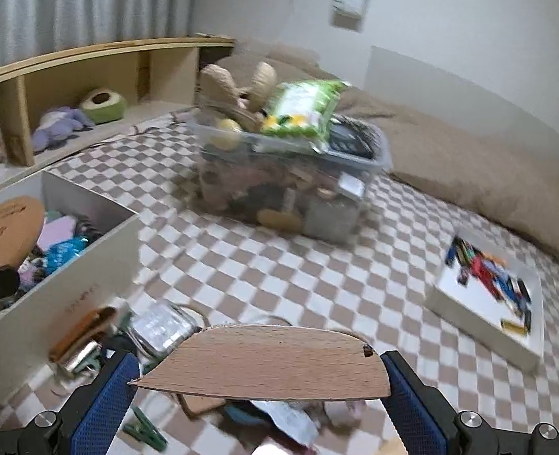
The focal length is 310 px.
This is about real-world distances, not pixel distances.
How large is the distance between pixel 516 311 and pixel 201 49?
133.8 centimetres

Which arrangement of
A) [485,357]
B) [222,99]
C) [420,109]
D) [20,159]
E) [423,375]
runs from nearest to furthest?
[423,375] < [485,357] < [222,99] < [20,159] < [420,109]

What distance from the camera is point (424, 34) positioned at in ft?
3.159

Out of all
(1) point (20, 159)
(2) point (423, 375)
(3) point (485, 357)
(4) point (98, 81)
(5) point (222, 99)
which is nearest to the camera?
(2) point (423, 375)

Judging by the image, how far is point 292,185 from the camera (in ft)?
1.911

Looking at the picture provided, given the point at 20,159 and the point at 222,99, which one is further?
the point at 20,159

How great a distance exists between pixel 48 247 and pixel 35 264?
2.51 inches

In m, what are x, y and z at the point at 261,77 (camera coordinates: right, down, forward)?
(-0.029, -0.274, 0.524)

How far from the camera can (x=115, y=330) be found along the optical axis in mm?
345

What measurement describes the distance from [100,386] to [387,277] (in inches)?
21.74

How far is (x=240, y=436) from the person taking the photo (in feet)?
0.929

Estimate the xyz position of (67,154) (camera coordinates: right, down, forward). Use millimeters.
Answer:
(-577, -223, 711)

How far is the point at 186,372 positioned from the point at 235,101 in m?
0.525

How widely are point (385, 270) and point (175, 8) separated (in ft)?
4.669

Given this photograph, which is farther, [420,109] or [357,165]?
[420,109]

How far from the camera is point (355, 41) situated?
3.596ft

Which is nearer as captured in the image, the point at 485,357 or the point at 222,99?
the point at 485,357

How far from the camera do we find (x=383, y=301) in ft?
1.660

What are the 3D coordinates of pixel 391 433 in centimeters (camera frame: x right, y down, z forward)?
(14.2, 24.3, 30.4)

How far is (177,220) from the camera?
23.95 inches

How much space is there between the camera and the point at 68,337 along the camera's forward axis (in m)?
0.300

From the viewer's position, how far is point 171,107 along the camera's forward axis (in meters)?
1.108

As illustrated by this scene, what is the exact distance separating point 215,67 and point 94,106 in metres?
0.579
